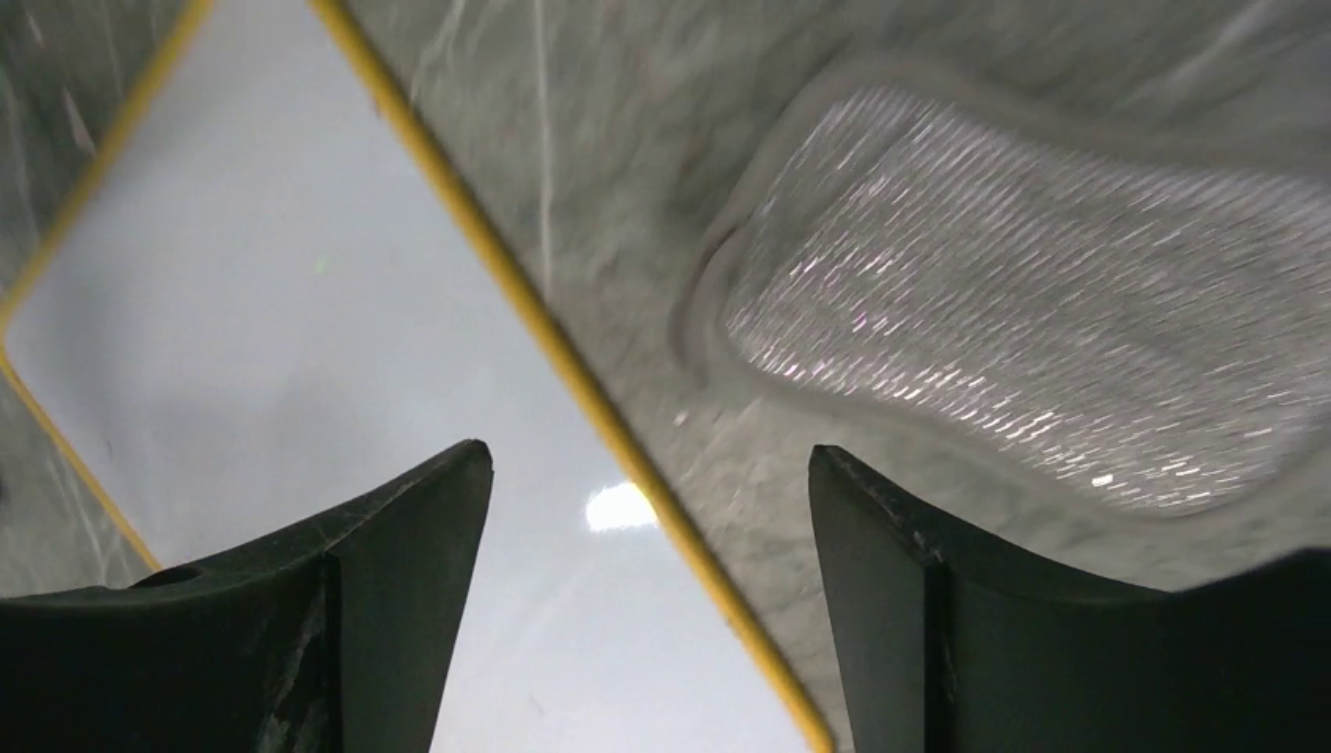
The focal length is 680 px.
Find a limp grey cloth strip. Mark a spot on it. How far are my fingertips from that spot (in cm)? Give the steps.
Where the fingertips would meet: pixel (651, 459), depth ≈ 14.9 cm
Limp grey cloth strip: pixel (1028, 281), depth ≈ 17.2 cm
Forward = object depth − fingertip depth = 17.2 − 14.9 = 2.3 cm
Right of the fingertips ≈ 9.5 cm
Down from the fingertips ≈ -4.2 cm
Total distance = √(forward² + right² + down²) = √(2.3² + 9.5² + (-4.2)²) = 10.6 cm
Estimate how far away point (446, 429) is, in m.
0.252
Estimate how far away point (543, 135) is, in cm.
20.4
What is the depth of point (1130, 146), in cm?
15.6
